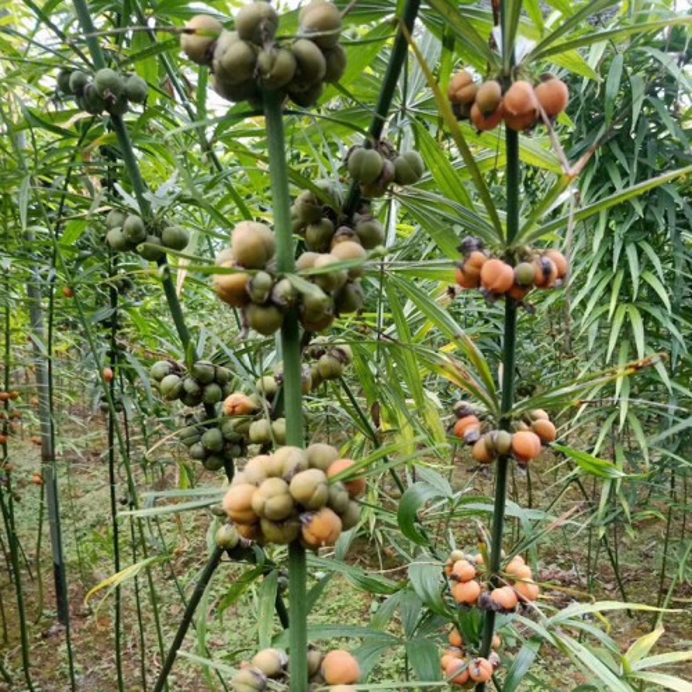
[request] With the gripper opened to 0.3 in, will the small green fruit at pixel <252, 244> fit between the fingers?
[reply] No
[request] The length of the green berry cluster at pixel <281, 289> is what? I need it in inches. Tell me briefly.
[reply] Around 2.3 in long.
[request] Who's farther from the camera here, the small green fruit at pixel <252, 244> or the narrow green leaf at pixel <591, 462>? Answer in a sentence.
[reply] The narrow green leaf is deeper.
